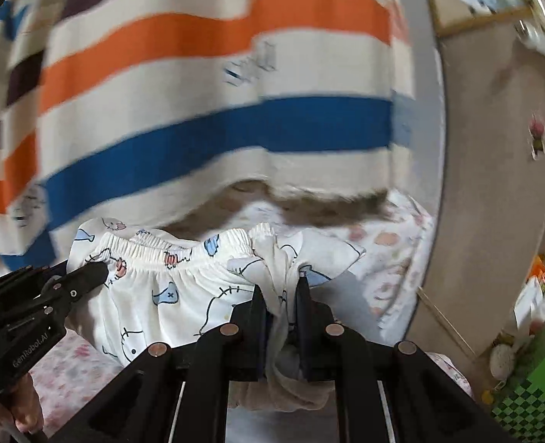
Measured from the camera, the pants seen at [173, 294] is 119 mm away.
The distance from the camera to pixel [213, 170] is 302 mm.
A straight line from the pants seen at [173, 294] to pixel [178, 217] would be 167 mm long.
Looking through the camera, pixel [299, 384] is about 88 mm away.
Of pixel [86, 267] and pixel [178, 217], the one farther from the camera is pixel [178, 217].
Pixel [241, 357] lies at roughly 69 mm from the camera.
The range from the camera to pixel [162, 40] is 186 mm.
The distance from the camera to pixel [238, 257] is 130 mm.
